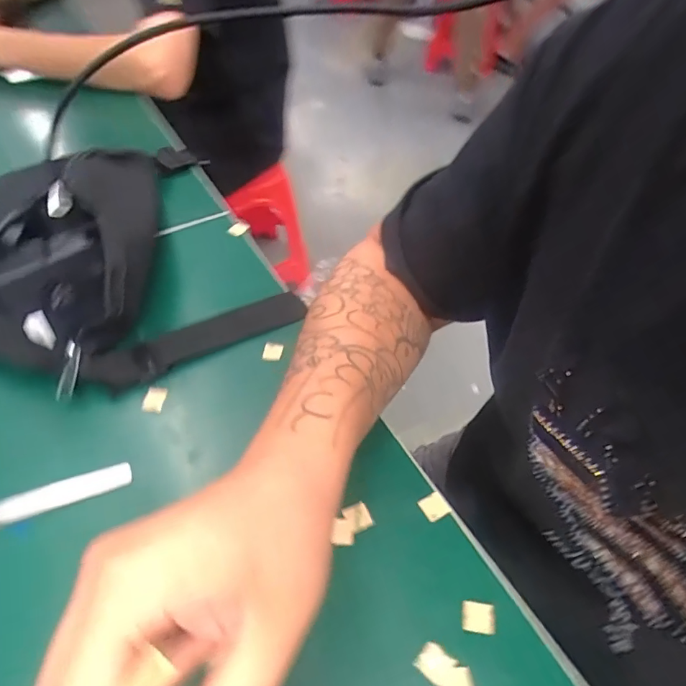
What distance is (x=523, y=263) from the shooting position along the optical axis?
10.05 inches

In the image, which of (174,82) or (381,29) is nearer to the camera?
(174,82)

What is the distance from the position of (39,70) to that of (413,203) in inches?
32.44

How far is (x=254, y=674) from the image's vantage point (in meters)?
0.161

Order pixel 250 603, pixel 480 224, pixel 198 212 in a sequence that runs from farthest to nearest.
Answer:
pixel 198 212, pixel 480 224, pixel 250 603

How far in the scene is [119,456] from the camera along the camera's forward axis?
1.180 ft

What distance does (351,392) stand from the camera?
0.255 meters

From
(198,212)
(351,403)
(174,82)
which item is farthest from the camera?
(174,82)

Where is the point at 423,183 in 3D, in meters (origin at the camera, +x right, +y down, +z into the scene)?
(0.058, -0.114, 0.339)

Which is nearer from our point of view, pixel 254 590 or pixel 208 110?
pixel 254 590

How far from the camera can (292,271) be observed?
143.1 cm

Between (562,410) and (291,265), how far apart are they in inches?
48.65

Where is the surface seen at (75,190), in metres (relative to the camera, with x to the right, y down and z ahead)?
(-0.222, -0.126, 0.393)

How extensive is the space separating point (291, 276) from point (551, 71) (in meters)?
1.243

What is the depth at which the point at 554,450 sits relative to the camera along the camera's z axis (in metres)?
0.243

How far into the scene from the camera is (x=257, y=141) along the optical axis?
109.2 centimetres

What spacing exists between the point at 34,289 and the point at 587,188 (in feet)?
1.151

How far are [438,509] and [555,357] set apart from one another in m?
0.138

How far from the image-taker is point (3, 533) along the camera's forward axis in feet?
0.989

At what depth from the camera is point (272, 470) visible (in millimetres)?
203

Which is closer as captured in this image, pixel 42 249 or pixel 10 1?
pixel 42 249

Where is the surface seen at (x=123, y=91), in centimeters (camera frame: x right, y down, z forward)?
(-32.0, -36.7, 69.0)
